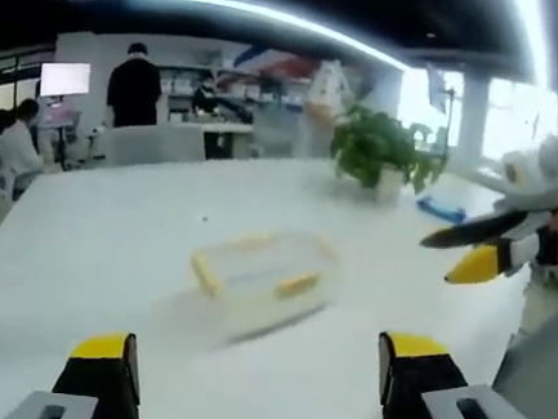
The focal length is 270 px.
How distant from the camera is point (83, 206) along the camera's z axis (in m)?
0.544

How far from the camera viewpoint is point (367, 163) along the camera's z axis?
809 mm

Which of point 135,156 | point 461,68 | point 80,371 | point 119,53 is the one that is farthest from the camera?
point 461,68

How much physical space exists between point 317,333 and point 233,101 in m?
5.173

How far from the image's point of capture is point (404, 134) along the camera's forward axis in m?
0.778

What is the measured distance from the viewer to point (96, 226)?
467 mm

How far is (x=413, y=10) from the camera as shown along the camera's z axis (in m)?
2.818

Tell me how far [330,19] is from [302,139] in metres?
3.402

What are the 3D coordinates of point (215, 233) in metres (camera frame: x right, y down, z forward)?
(-0.121, 0.047, 0.512)

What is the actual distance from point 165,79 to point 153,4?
4.618 ft

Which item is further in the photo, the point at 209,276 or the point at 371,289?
the point at 371,289

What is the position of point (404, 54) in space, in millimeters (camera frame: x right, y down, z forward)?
(2586, -3082, 4434)

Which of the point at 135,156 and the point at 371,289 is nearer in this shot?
the point at 371,289

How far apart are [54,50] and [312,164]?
468.5 cm

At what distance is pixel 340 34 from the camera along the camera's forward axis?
13.207 ft

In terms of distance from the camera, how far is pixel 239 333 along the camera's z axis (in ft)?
0.940

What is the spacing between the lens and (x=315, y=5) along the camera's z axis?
3237 mm

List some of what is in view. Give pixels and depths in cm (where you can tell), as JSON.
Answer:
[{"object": "clear rectangular plastic food container", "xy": [263, 275]}, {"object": "potted green plant", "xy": [385, 150], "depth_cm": 76.1}, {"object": "white counter", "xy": [96, 259], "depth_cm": 36.4}]
